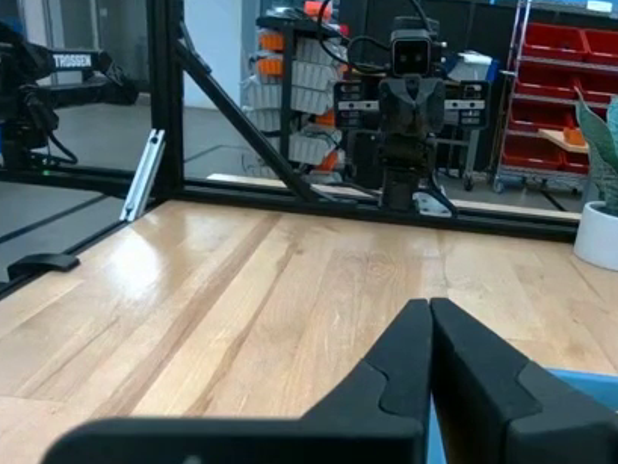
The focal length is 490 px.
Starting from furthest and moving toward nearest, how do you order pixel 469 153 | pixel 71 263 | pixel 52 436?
1. pixel 469 153
2. pixel 71 263
3. pixel 52 436

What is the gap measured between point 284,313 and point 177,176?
1.258 ft

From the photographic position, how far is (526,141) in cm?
356.3

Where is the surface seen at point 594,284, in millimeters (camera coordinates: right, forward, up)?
(346, 548, -64)

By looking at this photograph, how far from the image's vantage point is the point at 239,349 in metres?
0.408

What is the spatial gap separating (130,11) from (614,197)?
5.004 m

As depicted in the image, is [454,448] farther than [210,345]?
No

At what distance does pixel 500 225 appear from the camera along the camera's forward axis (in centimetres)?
70.2

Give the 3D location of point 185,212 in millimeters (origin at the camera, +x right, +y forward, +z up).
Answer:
(-170, 714, 28)

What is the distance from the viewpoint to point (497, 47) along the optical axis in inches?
137.27

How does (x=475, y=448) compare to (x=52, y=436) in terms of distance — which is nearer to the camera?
(x=475, y=448)

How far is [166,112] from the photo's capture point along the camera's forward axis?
73.1 centimetres

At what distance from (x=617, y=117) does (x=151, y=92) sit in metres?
0.646

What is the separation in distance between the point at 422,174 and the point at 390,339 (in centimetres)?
66.7

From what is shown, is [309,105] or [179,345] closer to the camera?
[179,345]

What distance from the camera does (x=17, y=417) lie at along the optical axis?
1.083 feet

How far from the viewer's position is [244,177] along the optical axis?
0.847 metres

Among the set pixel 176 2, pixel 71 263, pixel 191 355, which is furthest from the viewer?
pixel 176 2

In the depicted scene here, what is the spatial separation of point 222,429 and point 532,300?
53.9cm

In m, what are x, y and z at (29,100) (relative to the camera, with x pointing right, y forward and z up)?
(-0.386, 0.739, 0.184)

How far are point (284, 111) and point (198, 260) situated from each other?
2235mm

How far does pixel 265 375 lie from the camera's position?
376 mm

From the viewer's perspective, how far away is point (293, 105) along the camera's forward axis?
2725mm
